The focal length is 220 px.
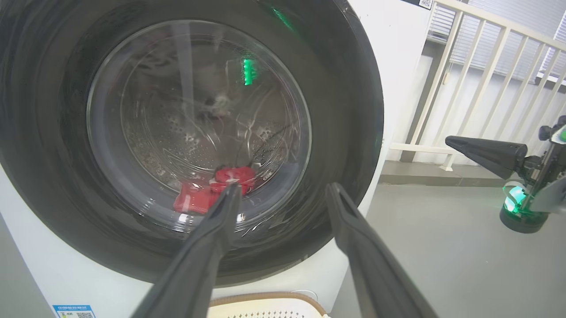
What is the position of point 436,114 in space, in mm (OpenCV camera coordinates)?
(1057, -383, 1459)

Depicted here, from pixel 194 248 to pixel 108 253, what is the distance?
1.127 ft

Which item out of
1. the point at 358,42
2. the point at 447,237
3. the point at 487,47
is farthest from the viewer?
the point at 487,47

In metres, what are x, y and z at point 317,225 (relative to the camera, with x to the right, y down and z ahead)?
(0.055, 0.089, 0.348)

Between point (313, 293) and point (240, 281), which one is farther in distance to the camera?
point (313, 293)

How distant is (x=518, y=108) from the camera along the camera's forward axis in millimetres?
1502

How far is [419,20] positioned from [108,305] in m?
0.71

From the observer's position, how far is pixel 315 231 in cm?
35.1

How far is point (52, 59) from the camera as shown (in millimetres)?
207

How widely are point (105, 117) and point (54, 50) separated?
96mm

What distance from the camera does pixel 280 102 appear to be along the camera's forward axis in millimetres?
331

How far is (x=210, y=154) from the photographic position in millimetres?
405

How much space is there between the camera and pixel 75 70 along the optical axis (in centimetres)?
22.7

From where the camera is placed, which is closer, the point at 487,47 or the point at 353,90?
the point at 353,90

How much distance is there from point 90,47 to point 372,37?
1.113 feet

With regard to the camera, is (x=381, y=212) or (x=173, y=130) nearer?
(x=173, y=130)

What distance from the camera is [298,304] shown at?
461 mm

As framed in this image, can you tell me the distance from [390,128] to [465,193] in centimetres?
153.6

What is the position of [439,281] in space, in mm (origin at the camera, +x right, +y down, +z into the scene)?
(541, 388, 724)

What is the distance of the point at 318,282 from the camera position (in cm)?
48.4

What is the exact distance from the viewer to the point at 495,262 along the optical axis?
84.2cm

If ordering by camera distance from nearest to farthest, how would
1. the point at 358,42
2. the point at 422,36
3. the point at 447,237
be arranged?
the point at 358,42 → the point at 422,36 → the point at 447,237

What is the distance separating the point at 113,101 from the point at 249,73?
0.622 ft
